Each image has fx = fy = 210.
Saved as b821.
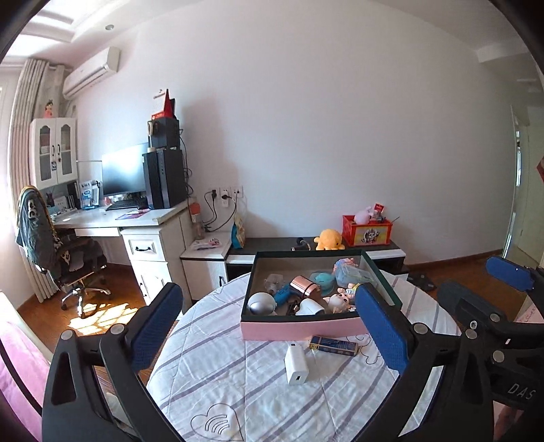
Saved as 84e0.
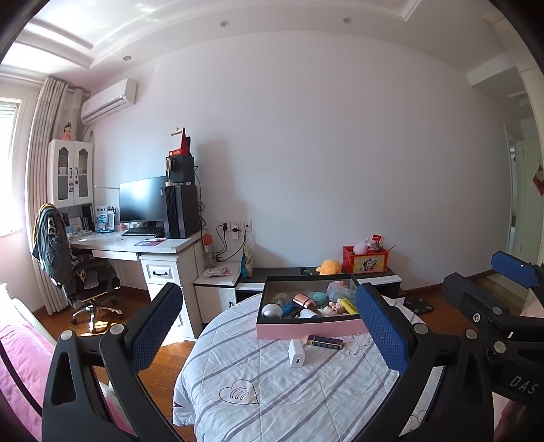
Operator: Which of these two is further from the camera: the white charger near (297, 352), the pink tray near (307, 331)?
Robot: The pink tray
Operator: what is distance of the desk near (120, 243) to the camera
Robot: About 1.275 m
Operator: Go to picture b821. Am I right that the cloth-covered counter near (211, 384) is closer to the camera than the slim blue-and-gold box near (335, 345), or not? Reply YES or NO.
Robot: YES
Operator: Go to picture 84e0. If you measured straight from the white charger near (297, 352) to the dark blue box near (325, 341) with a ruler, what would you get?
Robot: About 0.086 m
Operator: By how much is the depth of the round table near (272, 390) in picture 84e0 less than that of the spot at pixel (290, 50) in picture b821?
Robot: 0.878 m
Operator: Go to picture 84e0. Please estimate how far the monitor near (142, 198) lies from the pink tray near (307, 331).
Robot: About 1.653 m
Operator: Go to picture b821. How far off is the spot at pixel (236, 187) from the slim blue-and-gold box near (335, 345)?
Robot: About 1.325 m
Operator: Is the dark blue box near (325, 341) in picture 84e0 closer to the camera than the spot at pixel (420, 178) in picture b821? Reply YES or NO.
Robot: YES
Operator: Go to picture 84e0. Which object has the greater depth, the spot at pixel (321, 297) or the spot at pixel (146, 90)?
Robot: The spot at pixel (146, 90)
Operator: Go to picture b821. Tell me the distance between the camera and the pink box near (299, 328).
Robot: About 0.305 m
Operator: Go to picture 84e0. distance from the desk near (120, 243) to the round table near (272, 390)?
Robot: About 1.491 m
